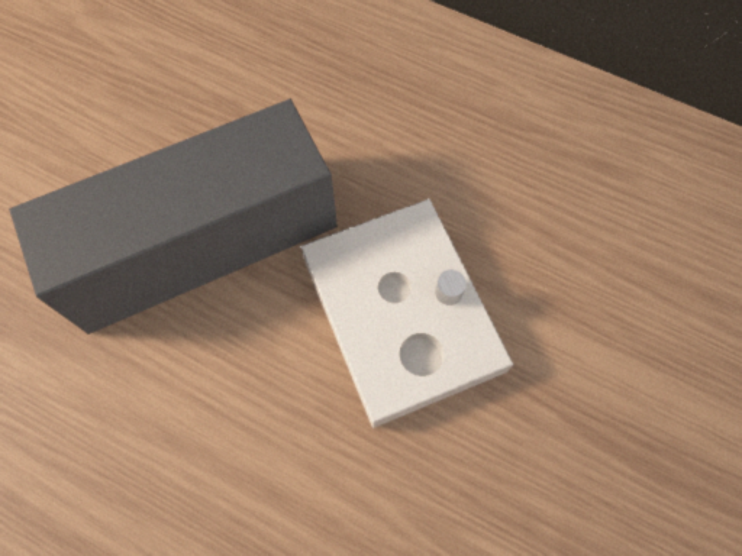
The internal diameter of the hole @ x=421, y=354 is 1.8 cm.
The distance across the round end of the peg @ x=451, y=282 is 1.2 cm.
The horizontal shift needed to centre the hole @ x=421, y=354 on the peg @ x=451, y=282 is 2.9 cm.
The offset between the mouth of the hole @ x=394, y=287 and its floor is 0.7 cm.
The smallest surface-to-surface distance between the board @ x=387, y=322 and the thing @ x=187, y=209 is 0.7 cm.
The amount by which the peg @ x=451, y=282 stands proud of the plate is 1.1 cm.
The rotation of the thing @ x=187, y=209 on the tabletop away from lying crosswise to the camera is 26°.
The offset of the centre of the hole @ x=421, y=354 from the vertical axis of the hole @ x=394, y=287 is 3.1 cm.
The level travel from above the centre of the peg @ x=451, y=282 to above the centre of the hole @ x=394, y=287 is 2.3 cm.
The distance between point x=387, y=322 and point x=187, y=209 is 9.1 cm.
